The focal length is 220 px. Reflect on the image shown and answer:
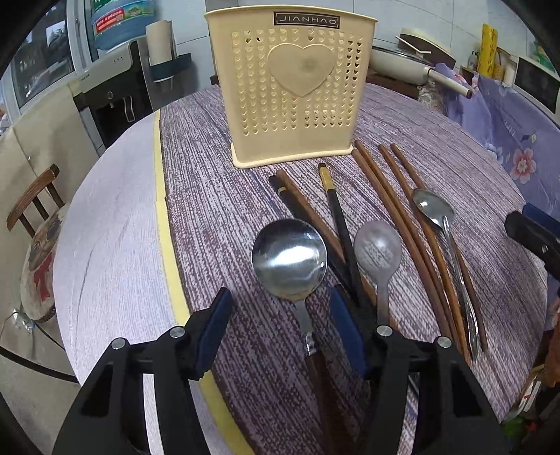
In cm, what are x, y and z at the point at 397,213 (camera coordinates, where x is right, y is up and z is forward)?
(9.5, 1.8, 15.7)

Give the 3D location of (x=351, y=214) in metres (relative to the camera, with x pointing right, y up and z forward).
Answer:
(0.055, 0.017, 0.162)

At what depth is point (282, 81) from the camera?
139mm

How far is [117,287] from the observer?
127mm

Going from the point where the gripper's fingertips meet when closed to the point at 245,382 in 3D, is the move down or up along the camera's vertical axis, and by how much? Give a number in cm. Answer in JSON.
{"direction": "down", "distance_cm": 4.4}

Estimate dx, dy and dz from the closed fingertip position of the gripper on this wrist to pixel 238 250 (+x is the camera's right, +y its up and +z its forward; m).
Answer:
(-0.029, 0.024, 0.014)

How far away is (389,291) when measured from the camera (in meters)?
0.122

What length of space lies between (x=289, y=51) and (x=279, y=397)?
22.6 centimetres

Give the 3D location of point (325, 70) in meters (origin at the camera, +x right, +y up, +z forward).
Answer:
(0.037, 0.136, 0.136)

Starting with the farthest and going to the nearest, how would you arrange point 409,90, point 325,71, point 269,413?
point 409,90, point 325,71, point 269,413

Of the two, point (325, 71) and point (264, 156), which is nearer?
point (325, 71)

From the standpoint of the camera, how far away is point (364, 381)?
0.298ft

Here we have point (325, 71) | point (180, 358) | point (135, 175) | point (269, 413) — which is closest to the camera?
point (180, 358)

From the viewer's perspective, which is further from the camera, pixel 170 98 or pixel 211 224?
pixel 170 98

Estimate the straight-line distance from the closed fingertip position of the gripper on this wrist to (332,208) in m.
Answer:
0.075

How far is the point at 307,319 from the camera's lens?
0.115m

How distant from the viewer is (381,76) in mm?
574

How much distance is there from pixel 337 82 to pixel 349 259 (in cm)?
15.1

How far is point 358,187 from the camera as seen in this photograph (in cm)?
18.2

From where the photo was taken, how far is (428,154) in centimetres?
22.5

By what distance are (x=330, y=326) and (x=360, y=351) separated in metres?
0.047

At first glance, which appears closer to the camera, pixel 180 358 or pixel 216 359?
pixel 180 358

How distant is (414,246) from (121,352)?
0.185 m

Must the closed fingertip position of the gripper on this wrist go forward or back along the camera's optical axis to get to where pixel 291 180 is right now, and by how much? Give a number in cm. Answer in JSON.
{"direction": "forward", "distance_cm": 5.6}

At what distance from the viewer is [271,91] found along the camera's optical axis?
0.147 metres

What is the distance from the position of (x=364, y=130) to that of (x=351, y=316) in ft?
0.861

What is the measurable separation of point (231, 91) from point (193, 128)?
0.570 ft
